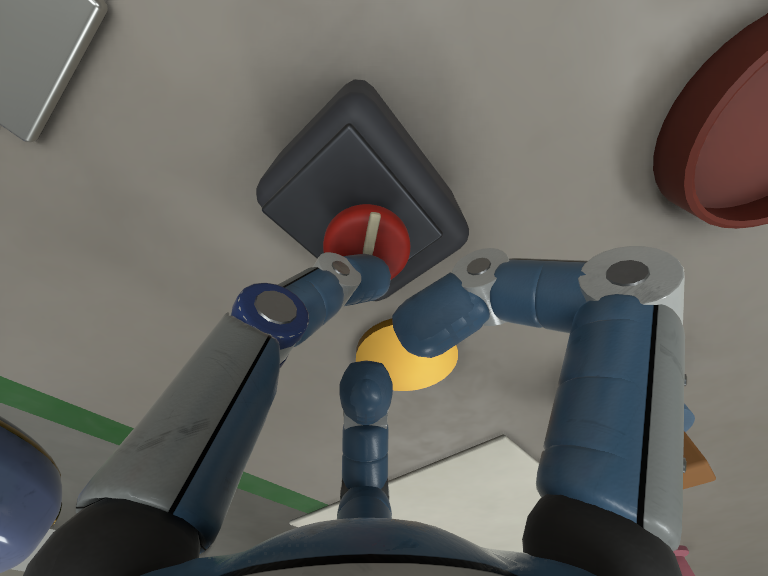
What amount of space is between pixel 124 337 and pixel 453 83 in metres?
0.310

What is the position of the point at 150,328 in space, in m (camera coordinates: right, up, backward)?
(-0.191, -0.033, -0.276)

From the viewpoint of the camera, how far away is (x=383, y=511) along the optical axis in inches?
4.44

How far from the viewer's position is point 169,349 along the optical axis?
291 millimetres

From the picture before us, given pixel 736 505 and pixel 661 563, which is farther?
pixel 736 505

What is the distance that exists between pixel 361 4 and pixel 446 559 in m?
0.201

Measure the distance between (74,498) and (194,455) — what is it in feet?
11.539

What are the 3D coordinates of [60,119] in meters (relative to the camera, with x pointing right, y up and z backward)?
(-0.174, 0.090, -0.181)

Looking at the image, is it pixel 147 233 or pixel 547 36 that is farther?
pixel 147 233

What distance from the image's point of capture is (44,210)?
0.212 metres

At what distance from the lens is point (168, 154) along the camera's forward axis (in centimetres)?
19.4

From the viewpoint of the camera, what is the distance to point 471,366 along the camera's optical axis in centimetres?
31.7

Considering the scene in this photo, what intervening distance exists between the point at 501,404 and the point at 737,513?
588 millimetres

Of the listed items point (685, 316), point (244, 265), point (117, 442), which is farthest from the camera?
point (117, 442)

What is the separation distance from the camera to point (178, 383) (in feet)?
0.199

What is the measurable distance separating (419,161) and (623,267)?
0.102m

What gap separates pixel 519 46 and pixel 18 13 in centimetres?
22.9

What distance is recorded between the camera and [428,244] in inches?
6.36

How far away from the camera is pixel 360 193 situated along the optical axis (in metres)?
0.145

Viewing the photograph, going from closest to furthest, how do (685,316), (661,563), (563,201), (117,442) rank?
(661,563) → (563,201) → (685,316) → (117,442)

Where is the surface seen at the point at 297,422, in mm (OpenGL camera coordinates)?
(-94, -146, -366)

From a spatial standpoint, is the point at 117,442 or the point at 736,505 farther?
the point at 736,505

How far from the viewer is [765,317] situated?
0.289 metres
